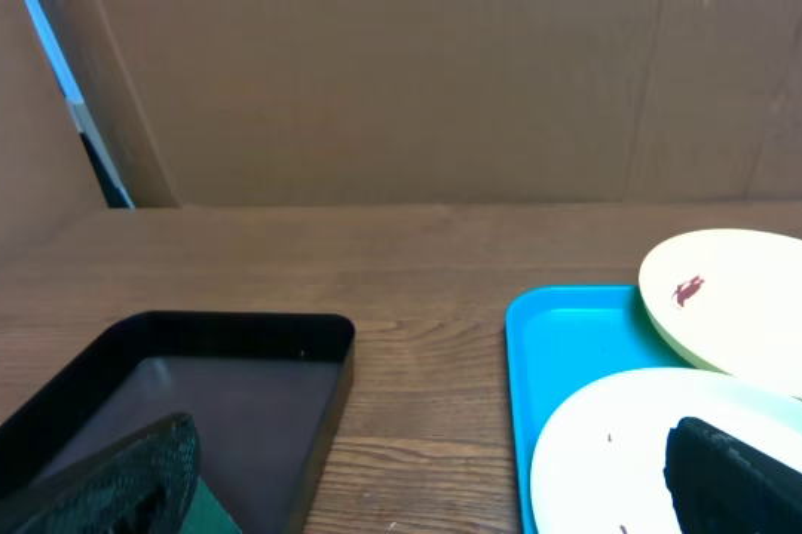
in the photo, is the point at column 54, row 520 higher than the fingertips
No.
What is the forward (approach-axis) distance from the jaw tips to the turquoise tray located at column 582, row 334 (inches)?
9.5 inches.
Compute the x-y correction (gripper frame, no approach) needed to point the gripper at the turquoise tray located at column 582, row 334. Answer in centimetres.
11.5 centimetres right and 13.7 centimetres down.
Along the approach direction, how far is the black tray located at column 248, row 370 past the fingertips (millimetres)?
217 millimetres.
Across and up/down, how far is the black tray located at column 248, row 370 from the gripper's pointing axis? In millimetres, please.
138 millimetres left and 153 millimetres down.
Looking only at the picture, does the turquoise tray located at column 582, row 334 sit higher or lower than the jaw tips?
Higher.
